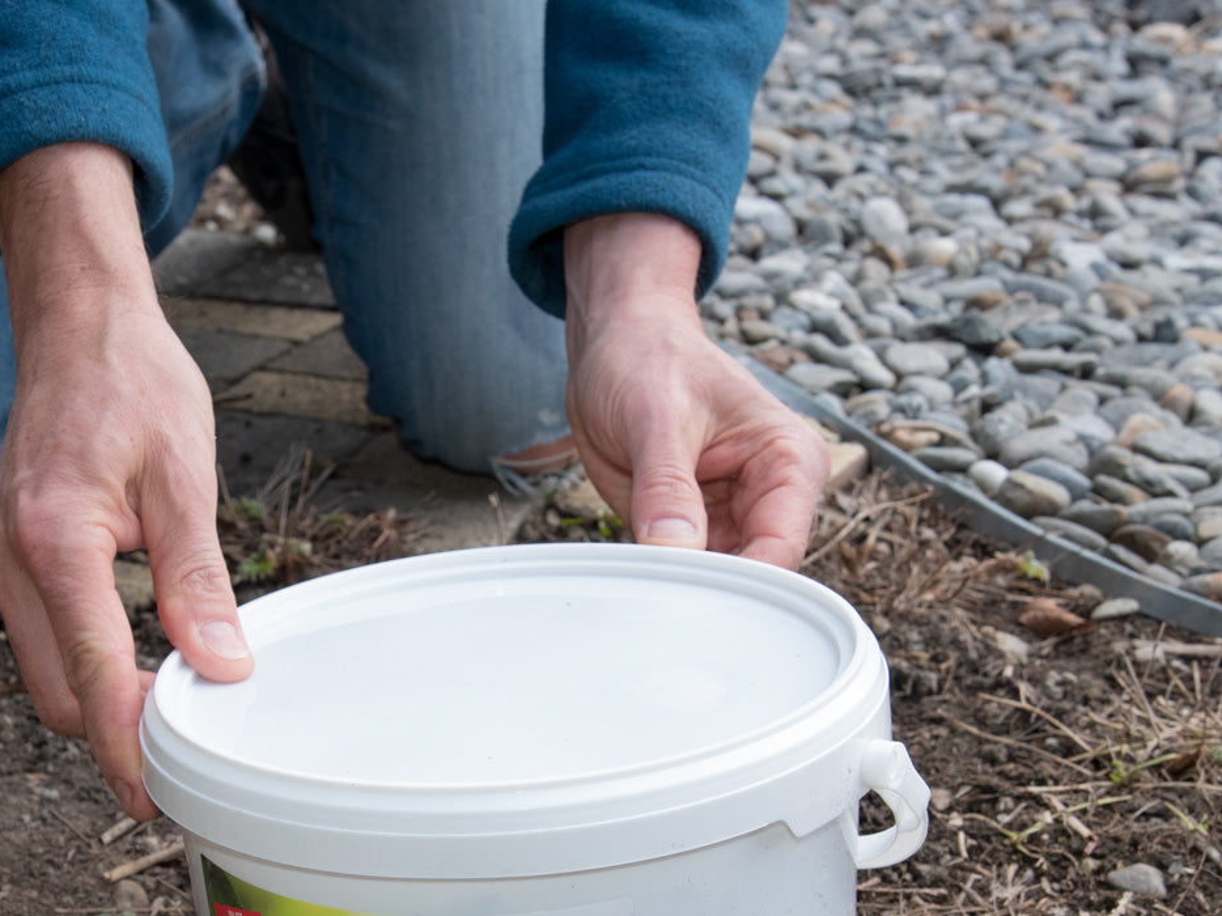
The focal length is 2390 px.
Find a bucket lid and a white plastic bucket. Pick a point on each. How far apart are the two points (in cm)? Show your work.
Bucket lid: pixel (518, 713), depth ≈ 80.3 cm
White plastic bucket: pixel (538, 895), depth ≈ 74.9 cm
Gap in the image plane ≈ 5.9 cm
Depth gap = 80.3 - 74.9 = 5.4 cm
Distance = √(gap in the image plane² + depth gap²) = √(5.9² + 5.4²) = 8.0 cm
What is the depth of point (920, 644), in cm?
121.4
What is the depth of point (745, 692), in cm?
80.9
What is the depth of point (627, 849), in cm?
74.3
